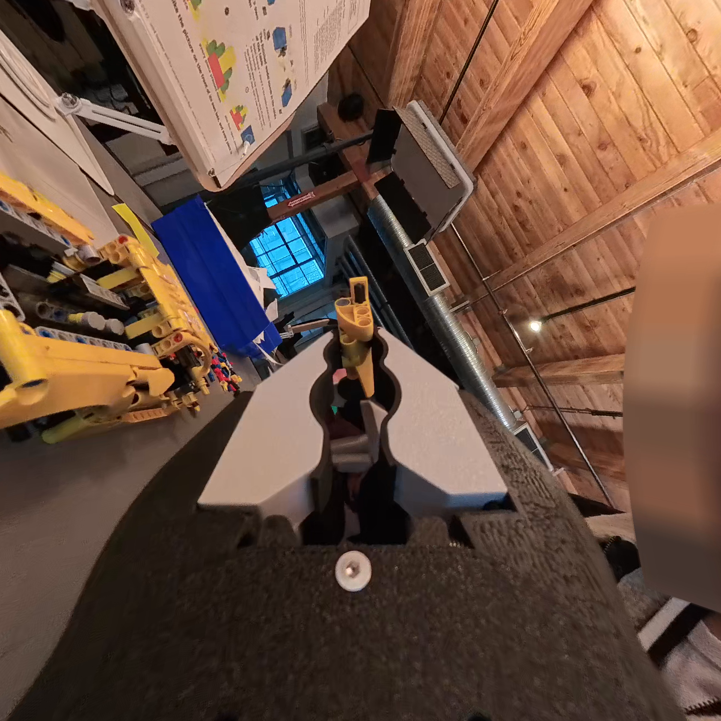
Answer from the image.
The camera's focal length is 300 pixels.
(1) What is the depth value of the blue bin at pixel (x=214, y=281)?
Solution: Estimated at 55.5 centimeters.
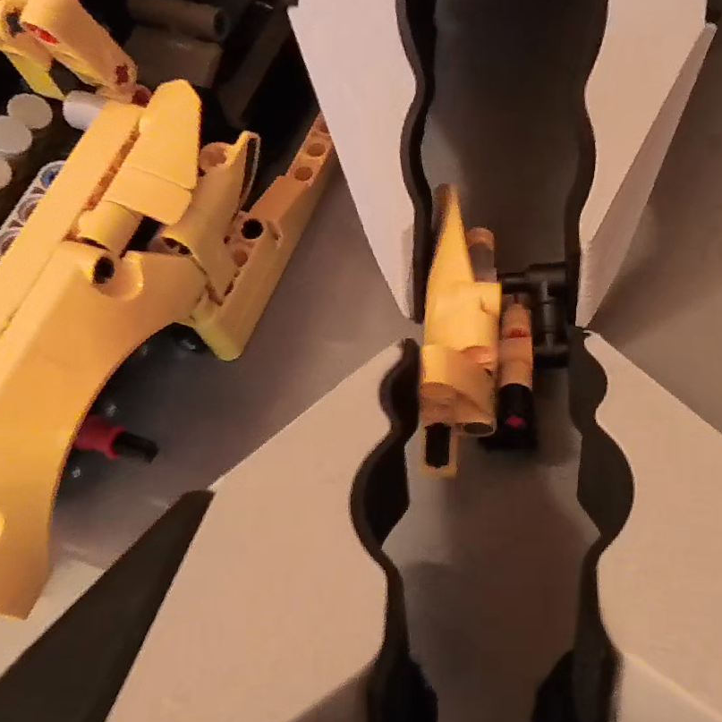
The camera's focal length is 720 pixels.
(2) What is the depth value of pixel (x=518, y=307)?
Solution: Estimated at 15.6 centimeters.
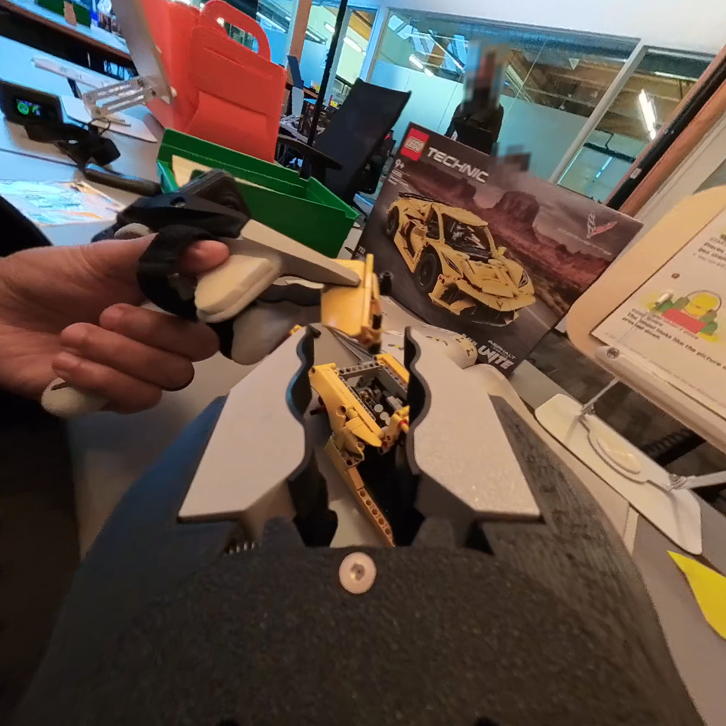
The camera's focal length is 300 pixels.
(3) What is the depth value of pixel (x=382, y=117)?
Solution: Estimated at 118.2 centimeters.
